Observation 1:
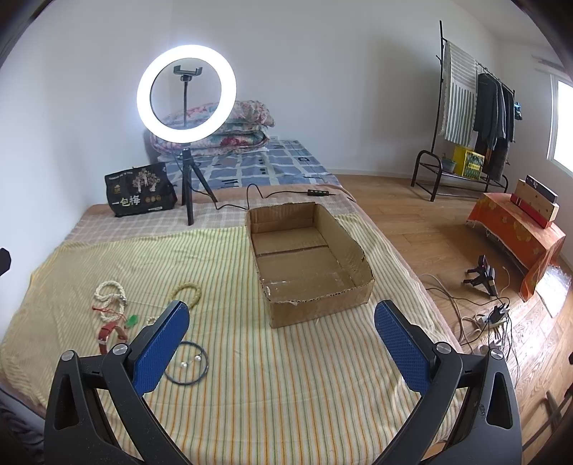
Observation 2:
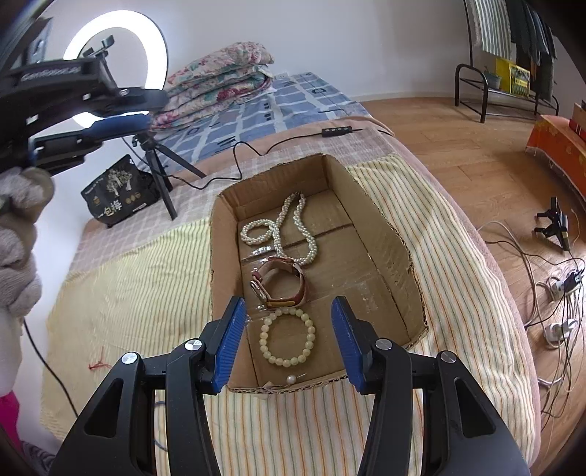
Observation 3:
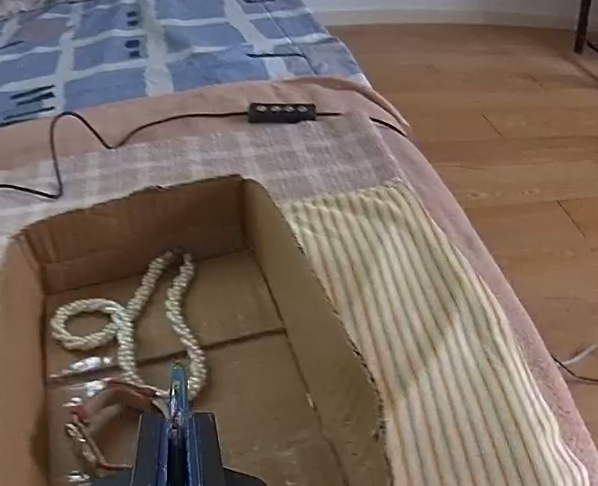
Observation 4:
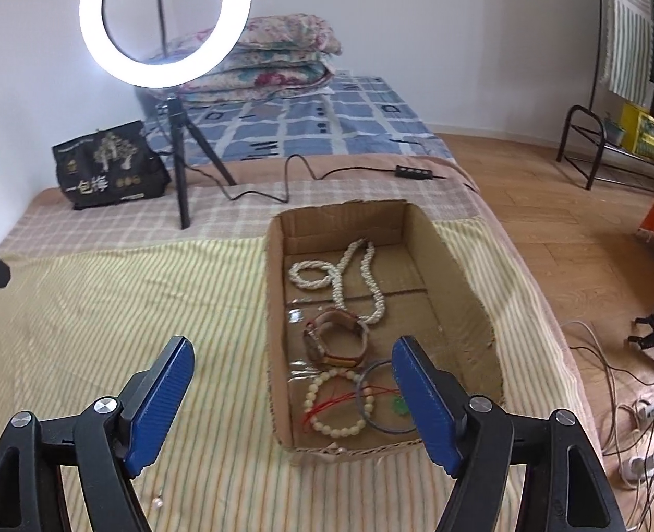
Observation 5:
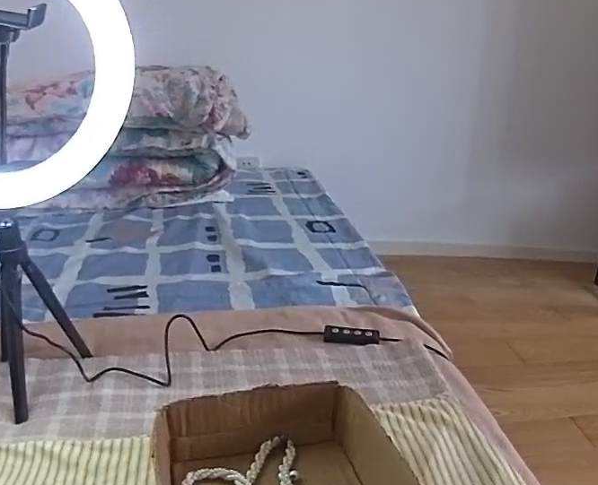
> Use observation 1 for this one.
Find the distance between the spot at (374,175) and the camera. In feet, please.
Its depth is about 6 ft.
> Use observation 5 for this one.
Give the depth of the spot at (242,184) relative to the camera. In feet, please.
It's 5 ft away.
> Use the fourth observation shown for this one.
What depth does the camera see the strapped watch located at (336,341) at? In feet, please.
Close to 1 ft.
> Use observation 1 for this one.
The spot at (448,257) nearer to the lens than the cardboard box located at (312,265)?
Nope.
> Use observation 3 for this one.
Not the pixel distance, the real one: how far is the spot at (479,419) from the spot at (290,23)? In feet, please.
I get 2 ft.
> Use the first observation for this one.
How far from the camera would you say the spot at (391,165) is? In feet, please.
Roughly 6 ft.
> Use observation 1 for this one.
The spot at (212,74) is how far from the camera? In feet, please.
About 4 ft.
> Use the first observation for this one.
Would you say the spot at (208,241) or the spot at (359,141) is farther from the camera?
The spot at (359,141) is deeper.
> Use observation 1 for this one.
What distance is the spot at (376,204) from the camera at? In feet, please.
Estimated at 5 ft.
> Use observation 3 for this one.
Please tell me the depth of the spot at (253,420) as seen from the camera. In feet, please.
It's 1 ft away.
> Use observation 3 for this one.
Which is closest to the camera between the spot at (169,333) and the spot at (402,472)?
Pretty sure it's the spot at (402,472).
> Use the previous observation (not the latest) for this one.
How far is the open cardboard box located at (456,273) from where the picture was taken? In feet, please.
Looks like 1 ft.
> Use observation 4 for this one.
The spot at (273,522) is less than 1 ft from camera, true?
Yep.
